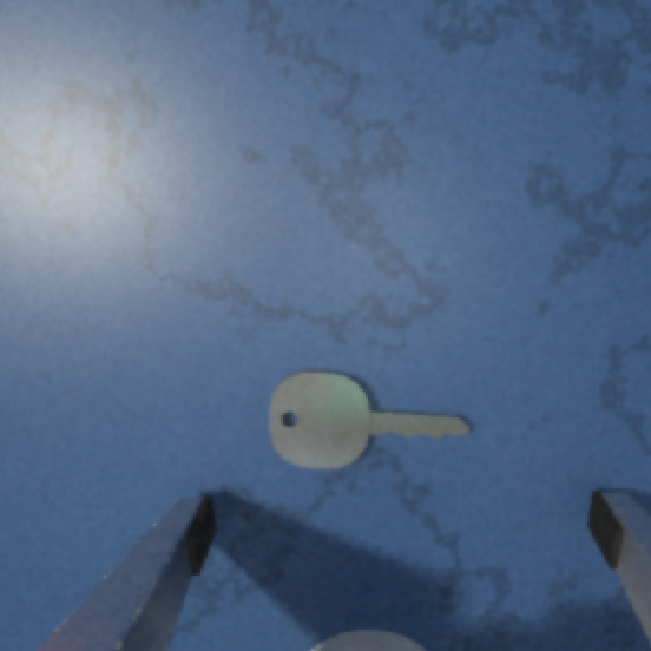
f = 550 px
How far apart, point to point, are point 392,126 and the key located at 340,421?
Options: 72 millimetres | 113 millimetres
72 millimetres
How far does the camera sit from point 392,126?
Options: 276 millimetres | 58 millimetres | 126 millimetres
126 millimetres
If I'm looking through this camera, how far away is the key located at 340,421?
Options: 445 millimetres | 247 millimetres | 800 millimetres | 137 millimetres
137 millimetres
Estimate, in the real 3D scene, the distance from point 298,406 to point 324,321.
22 millimetres
